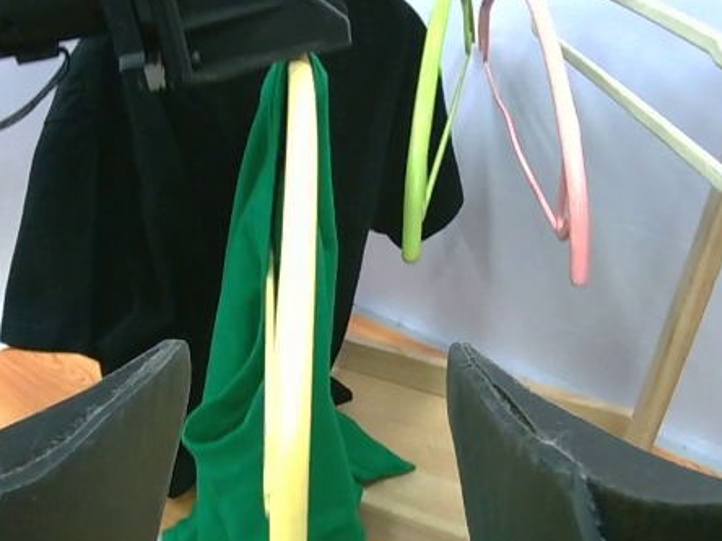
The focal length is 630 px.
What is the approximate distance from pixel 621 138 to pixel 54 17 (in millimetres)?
570

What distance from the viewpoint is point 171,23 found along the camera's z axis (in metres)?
0.243

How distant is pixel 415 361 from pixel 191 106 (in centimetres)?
43.6

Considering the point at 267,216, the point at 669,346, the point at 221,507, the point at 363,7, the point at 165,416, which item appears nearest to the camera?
the point at 165,416

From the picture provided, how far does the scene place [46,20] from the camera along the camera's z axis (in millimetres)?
240

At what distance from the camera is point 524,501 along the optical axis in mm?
89

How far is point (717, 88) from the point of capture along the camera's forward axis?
58.9 centimetres

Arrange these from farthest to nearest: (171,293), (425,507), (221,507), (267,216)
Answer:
(425,507)
(171,293)
(221,507)
(267,216)

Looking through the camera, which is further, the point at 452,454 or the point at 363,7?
the point at 452,454

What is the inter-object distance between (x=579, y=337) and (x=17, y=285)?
24.33 inches

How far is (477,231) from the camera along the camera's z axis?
80.3 cm

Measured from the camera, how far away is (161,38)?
9.65 inches

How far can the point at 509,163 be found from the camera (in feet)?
2.427

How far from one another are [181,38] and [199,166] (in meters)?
0.247

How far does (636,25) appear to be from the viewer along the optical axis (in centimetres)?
60.7

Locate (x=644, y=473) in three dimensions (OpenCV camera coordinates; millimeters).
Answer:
(33, 24, 75)

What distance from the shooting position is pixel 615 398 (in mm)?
783

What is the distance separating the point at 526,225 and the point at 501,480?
687 mm

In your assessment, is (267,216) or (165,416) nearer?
(165,416)

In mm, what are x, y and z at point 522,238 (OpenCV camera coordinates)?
(195, -39, 770)

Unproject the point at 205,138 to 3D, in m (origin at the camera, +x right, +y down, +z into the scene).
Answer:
(-0.121, -0.103, 0.491)

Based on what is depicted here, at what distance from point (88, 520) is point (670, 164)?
66.5 cm

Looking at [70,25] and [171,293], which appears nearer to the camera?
[70,25]
